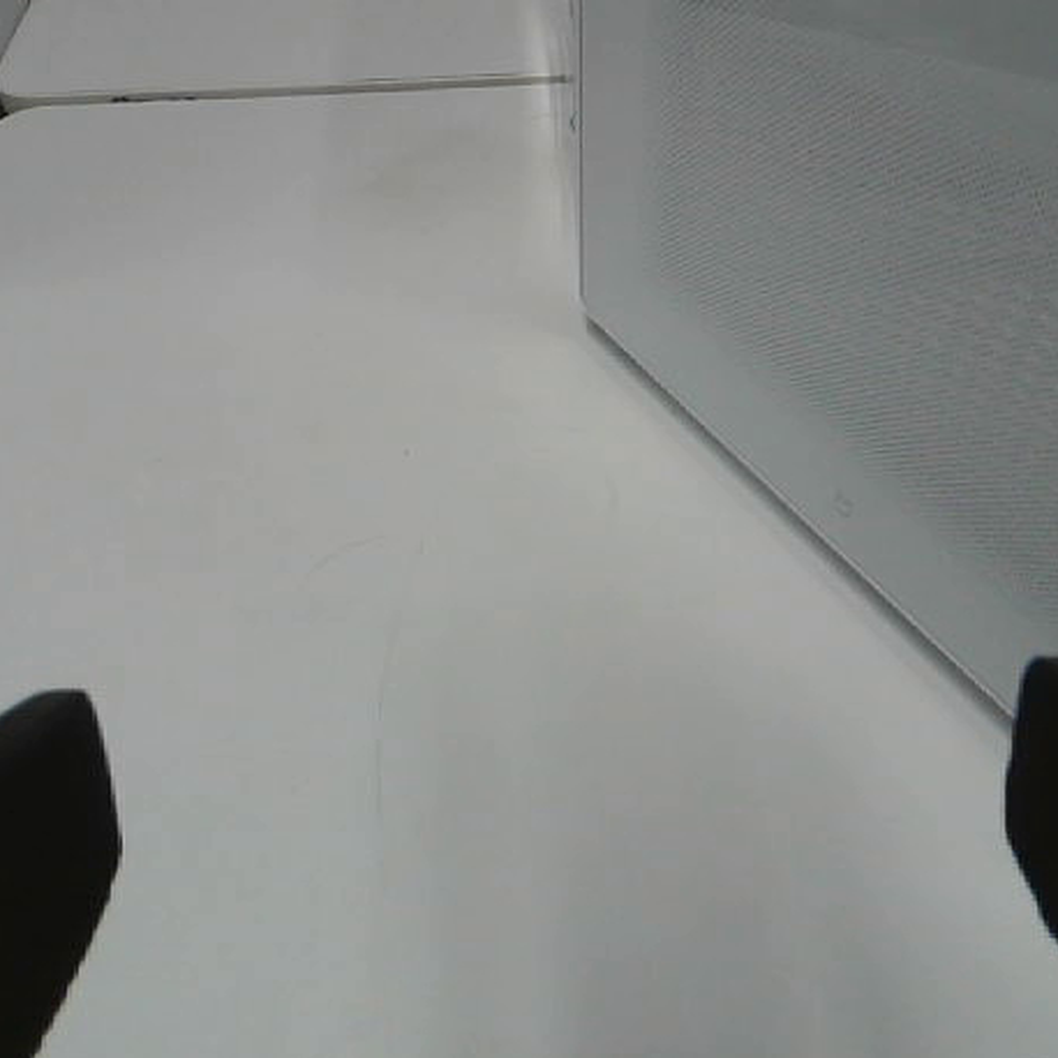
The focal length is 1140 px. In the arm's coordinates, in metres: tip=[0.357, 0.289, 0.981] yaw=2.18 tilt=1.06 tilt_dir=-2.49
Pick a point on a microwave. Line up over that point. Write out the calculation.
Microwave: pixel (939, 347)
Where the gripper would land: below the picture
Offset right in the picture: about 0.110 m
Offset up in the picture: about 0.208 m
Picture right, in the arm's axes = (cos(yaw), sin(yaw)) = (cos(2.18), sin(2.18)) = (-0.572, 0.820)
Picture up, in the arm's axes = (-sin(yaw), cos(yaw)) = (-0.820, -0.572)
Move = offset right * picture right + offset up * picture up = 0.110 * (-0.572, 0.820) + 0.208 * (-0.820, -0.572) = (-0.233, -0.029) m
New position = tip + move = (0.357, 0.289) + (-0.233, -0.029) = (0.124, 0.260) m
Distance to move = sqrt((-0.233)^2 + (-0.029)^2) = 0.235 m
Lined up before moving (within 0.02 m)? 0.235 >= 0.02, so no
